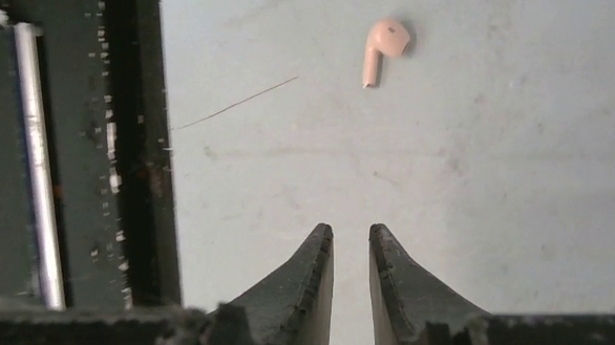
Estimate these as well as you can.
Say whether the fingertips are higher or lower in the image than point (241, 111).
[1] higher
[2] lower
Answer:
2
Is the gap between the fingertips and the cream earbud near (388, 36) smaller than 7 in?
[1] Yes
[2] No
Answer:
1
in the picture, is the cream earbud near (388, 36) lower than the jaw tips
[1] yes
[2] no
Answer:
2
